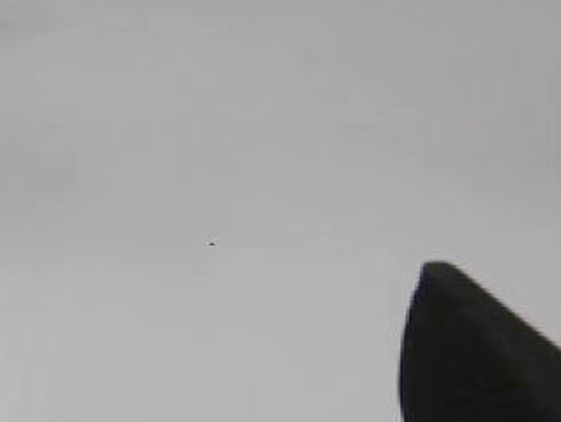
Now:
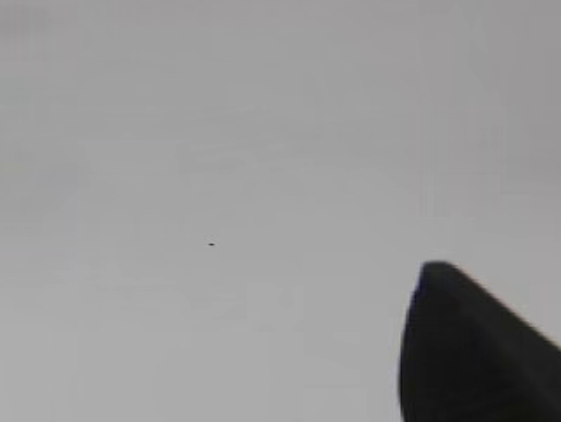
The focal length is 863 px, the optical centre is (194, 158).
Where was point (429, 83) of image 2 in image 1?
[429, 84]
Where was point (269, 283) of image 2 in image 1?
[269, 283]
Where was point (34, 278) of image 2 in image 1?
[35, 277]
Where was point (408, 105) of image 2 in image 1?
[408, 105]
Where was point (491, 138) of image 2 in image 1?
[490, 139]
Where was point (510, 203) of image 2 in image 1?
[510, 204]
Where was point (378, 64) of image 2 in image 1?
[378, 65]
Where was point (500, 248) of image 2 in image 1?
[499, 248]
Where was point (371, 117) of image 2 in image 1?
[371, 118]
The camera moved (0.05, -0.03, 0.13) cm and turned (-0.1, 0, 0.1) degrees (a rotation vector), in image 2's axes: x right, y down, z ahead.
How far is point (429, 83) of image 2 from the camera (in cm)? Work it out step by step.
In image 1: (429, 84)
Lens distortion: small
Corrected for the turn = (429, 84) rotated by (0.1, 0, -0.1) degrees = (429, 82)
Shift in y = 82 - 83 = -1 px, too small to triangulate
Estimated depth ~ 47.7 cm
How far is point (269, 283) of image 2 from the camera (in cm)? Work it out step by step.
In image 1: (269, 283)
Lens distortion: small
Corrected for the turn = (269, 283) rotated by (0.1, 0, -0.1) degrees = (269, 281)
Shift in y = 281 - 283 = -2 px, too small to triangulate
Estimated depth ~ 39.1 cm
